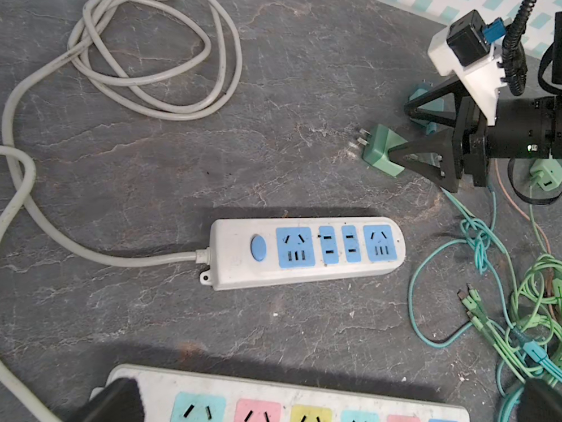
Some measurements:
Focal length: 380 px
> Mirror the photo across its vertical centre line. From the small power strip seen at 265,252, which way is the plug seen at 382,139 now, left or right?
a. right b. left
b. left
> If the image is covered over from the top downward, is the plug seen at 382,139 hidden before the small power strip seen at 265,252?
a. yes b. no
a. yes
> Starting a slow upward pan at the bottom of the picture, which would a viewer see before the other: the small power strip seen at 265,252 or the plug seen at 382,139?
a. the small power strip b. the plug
a. the small power strip
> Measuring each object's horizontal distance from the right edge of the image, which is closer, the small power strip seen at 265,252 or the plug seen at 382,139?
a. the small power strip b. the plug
b. the plug
